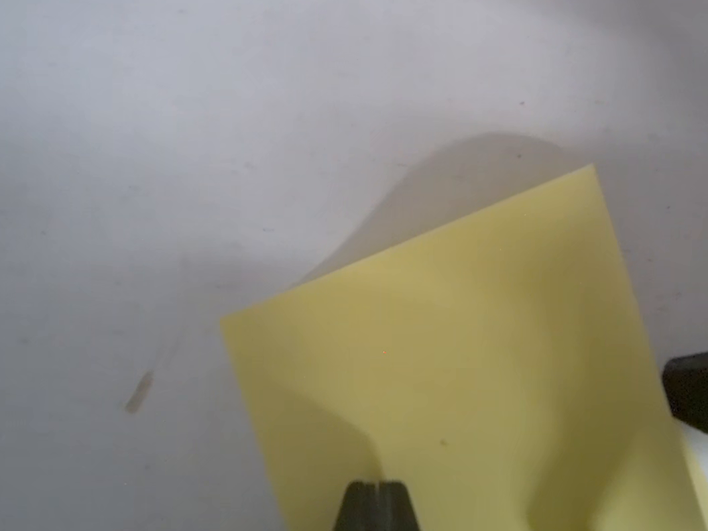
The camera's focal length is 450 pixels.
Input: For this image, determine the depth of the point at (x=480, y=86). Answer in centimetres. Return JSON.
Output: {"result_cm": 11.3}
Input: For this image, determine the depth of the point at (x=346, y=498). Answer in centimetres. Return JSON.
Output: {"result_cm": 9.3}
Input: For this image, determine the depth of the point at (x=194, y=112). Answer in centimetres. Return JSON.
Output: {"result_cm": 9.9}
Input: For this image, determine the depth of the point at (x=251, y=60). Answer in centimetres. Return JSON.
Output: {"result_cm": 10.3}
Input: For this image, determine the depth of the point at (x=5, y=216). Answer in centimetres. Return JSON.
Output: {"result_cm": 9.1}
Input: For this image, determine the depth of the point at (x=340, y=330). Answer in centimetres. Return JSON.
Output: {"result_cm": 9.9}
